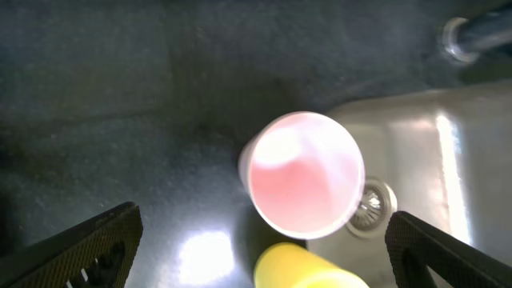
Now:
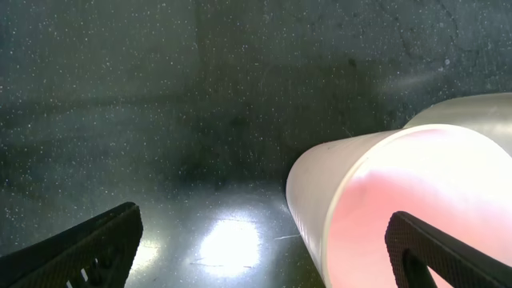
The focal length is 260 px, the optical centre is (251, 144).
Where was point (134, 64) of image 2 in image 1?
[127, 90]
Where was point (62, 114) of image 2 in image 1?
[77, 127]
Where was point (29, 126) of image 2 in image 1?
[52, 136]
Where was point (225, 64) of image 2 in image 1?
[191, 87]
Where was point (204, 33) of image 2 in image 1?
[175, 66]
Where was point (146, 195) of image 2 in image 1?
[140, 182]
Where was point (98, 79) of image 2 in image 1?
[101, 101]
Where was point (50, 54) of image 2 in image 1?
[67, 85]
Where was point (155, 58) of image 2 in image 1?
[142, 85]
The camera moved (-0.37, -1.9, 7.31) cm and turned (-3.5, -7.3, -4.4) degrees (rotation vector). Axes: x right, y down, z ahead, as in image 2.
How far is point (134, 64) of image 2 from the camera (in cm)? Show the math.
Match in image 1: (127, 90)
Lens distortion: small
With the camera's turn undone = (127, 90) rotated by (3.5, 7.3, 4.4) degrees = (169, 68)
Parallax in x = 169 - 134 = 35 px
Pixels from centre = 169 - 251 = -82 px
Depth = (focal length * move right - pixels from centre * move ahead) / parallax = (260 * (-0.37) - (-82) * 7.31) / 35 = (-96.2 - (-599.42)) / 35 = 503.22 / 35 = 14.4 cm
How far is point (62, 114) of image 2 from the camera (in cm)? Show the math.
Match in image 1: (77, 127)
Lens distortion: small
With the camera's turn undone = (77, 127) rotated by (3.5, 7.3, 4.4) degrees = (123, 101)
Parallax in x = 123 - 62 = 61 px
Pixels from centre = 123 - 251 = -128 px
Depth = (focal length * move right - pixels from centre * move ahead) / parallax = (260 * (-0.37) - (-128) * 7.31) / 61 = (-96.2 - (-935.68)) / 61 = 839.48 / 61 = 13.8 cm
